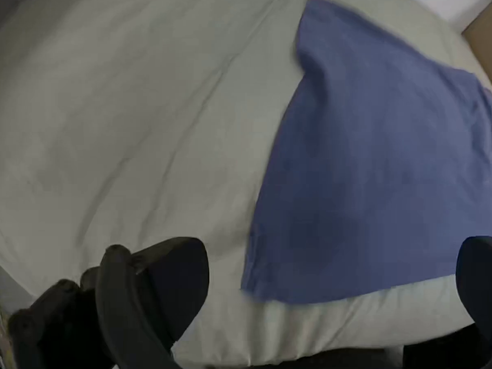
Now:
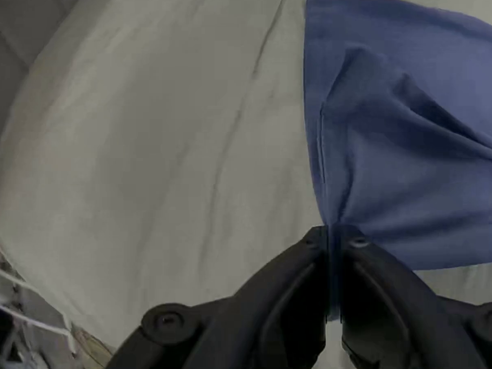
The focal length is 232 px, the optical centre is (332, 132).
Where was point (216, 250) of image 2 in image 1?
[157, 224]
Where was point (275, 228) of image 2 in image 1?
[209, 216]
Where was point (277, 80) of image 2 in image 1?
[235, 98]
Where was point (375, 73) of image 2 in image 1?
[315, 111]
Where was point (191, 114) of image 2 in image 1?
[159, 106]
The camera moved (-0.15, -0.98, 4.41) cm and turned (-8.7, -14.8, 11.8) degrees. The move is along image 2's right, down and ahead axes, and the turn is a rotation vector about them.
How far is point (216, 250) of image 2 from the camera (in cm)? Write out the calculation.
In image 1: (157, 224)
Lens distortion: too large to triangulate
Estimated depth ≈ 13.0 cm
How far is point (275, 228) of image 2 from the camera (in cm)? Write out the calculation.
In image 1: (209, 216)
Lens distortion: too large to triangulate
Estimated depth ≈ 14.4 cm
